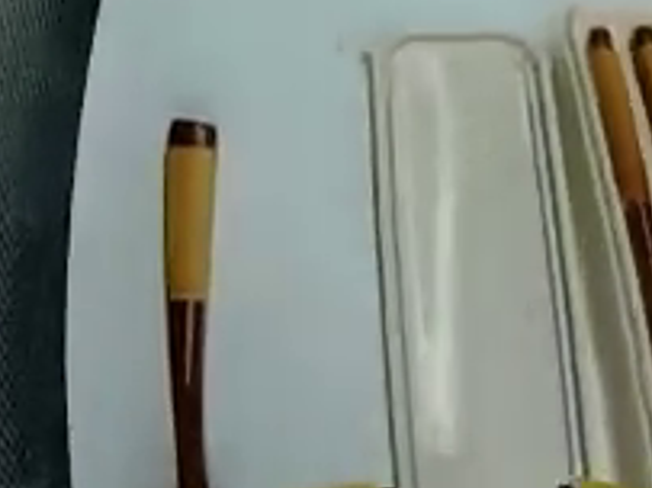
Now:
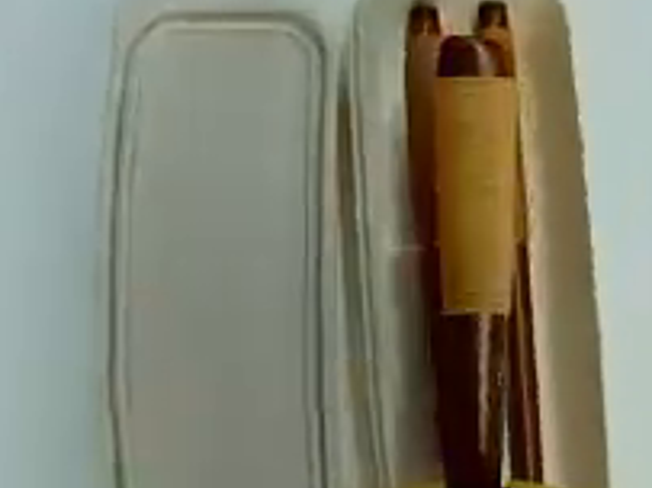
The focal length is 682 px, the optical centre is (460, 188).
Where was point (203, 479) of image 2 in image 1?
[475, 410]
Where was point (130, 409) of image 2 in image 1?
[408, 356]
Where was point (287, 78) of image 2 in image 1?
[511, 85]
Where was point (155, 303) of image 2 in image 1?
[426, 265]
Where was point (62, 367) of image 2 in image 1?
[342, 327]
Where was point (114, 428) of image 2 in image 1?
[393, 375]
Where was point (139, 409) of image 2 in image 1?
[416, 355]
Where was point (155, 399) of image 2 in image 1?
[431, 345]
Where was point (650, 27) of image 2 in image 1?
out of view
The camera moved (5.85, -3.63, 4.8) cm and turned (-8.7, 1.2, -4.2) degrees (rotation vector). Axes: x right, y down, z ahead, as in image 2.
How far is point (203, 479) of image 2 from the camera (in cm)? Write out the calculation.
Match in image 1: (475, 410)
Lens distortion: too large to triangulate
Depth: about 14.5 cm
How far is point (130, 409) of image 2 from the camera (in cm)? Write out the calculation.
Match in image 1: (408, 356)
Lens distortion: too large to triangulate
Depth: about 14.4 cm
